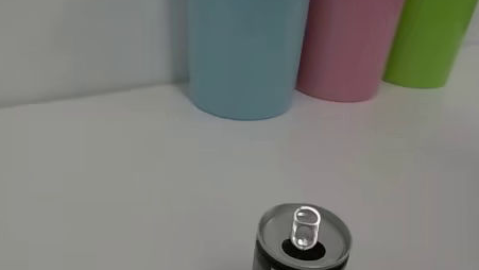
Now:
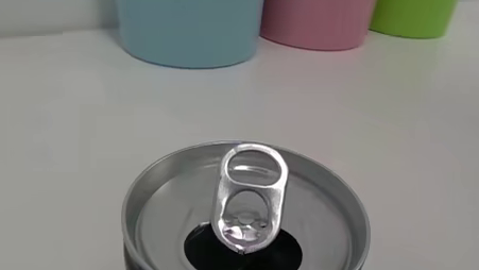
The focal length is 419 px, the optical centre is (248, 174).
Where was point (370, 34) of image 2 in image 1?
[383, 85]
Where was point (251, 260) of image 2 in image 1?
[306, 251]
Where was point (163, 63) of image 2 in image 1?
[224, 115]
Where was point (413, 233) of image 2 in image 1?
[397, 245]
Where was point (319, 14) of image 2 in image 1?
[341, 75]
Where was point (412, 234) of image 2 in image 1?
[397, 246]
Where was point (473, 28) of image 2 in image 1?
[473, 76]
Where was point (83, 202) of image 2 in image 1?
[189, 220]
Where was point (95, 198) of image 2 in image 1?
[195, 218]
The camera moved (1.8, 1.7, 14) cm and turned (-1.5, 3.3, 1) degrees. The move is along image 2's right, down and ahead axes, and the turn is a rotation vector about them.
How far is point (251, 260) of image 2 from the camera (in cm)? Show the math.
Match in image 1: (306, 251)
Lens distortion: small
With the camera's turn undone = (306, 251) rotated by (1.5, -3.3, -1) degrees = (283, 238)
Disparity in x = 283 - 251 = 32 px
Pixels from centre = 283 - 248 = 35 px
Depth = (focal length × move right - pixels from centre × move ahead) / disparity = (419 × 1.8 - 35 × 14) / 32 = (754.2 - 490) / 32 = 264.2 / 32 = 8.3 cm
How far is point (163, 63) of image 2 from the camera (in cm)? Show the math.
Match in image 1: (224, 115)
Lens distortion: small
With the camera's turn undone = (224, 115) rotated by (1.5, -3.3, -1) degrees = (198, 104)
Disparity in y = 104 - 63 = 41 px
Pixels from centre = 104 - 174 = -70 px
Depth = (focal length × move down - pixels from centre × move ahead) / disparity = (419 × 1.7 - (-70) × 14) / 41 = (712.3 - (-980)) / 41 = 1692.3 / 41 = 41.3 cm
